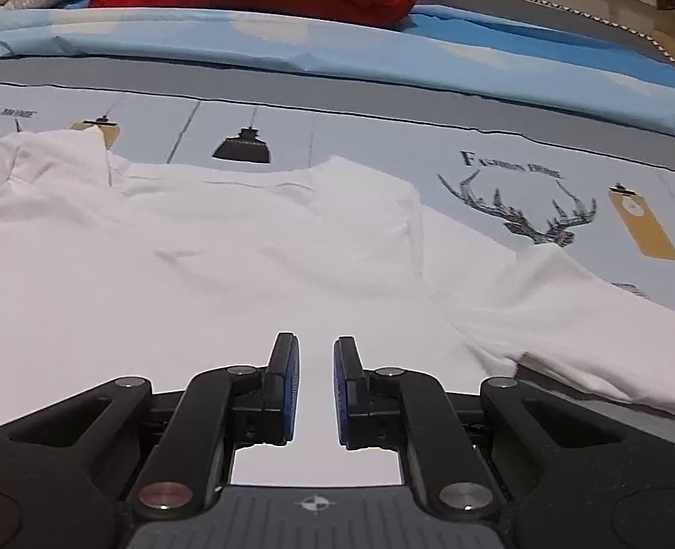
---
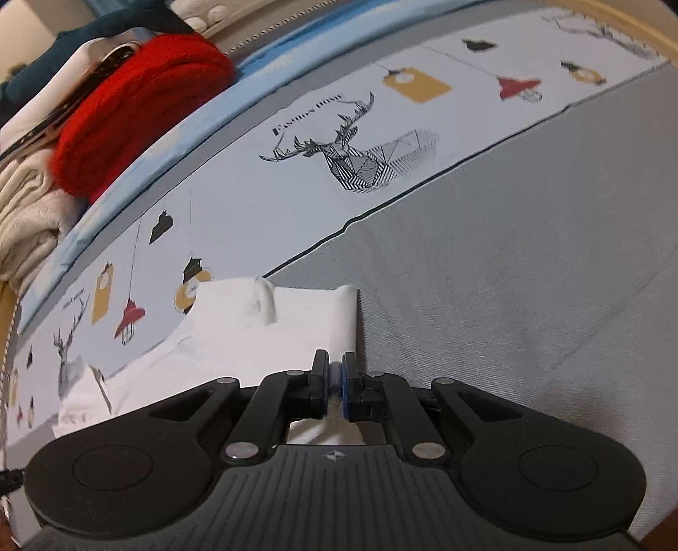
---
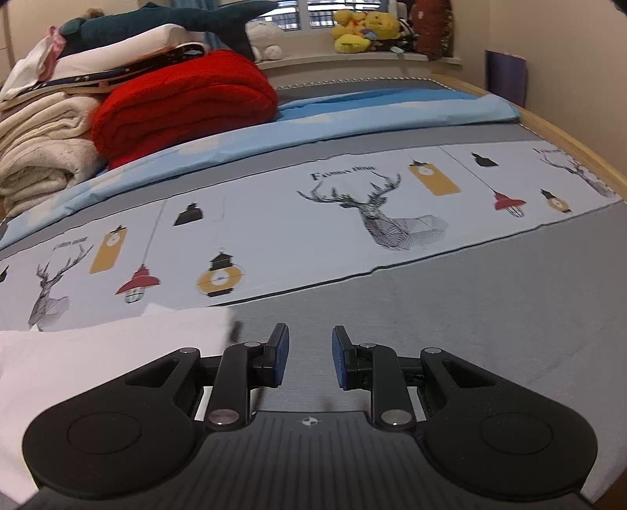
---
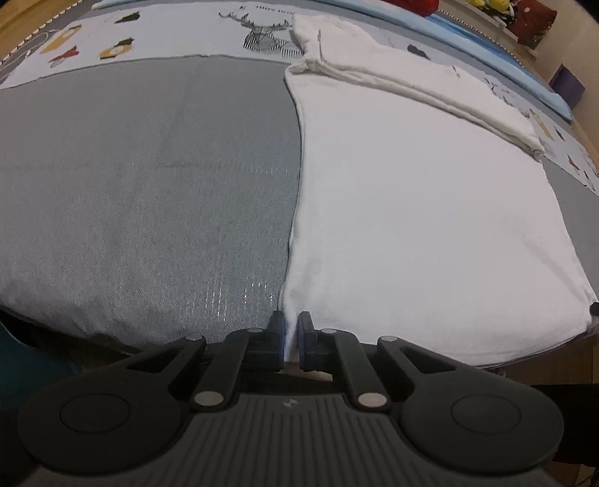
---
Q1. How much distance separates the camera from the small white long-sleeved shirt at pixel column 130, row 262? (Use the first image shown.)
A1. The camera is 14.3 inches from the small white long-sleeved shirt at pixel column 130, row 262.

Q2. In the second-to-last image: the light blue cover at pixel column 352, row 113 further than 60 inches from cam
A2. nope

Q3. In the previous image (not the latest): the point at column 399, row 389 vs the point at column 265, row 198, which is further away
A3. The point at column 265, row 198, it's more distant.

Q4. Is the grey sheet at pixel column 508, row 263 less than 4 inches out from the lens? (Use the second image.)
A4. nope

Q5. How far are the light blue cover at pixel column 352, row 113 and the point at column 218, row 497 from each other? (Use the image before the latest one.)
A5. Approximately 32.1 inches.

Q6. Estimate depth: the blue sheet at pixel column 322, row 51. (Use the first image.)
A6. The camera is 25.8 inches from the blue sheet at pixel column 322, row 51.

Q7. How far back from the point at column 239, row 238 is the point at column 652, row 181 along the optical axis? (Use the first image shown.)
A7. Roughly 7.0 inches farther from the camera.

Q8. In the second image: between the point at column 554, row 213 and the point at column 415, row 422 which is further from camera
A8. The point at column 554, row 213, by depth.

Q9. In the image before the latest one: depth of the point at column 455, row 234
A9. About 14.9 inches from the camera.

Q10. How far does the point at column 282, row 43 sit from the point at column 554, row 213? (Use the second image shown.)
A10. My estimate is 34.5 inches.

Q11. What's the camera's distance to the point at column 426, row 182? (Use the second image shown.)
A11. Roughly 11.1 inches.

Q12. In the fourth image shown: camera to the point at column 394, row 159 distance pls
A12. About 10.1 inches from the camera.

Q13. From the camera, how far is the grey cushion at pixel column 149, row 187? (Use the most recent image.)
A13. Estimated at 7.8 inches.

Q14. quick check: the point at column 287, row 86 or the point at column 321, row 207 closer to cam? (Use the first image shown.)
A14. The point at column 321, row 207, by the look of it.

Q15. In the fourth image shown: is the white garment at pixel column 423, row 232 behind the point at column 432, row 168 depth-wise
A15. nope

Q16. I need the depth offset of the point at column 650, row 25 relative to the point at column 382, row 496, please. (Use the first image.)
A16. 43.1 inches more distance.

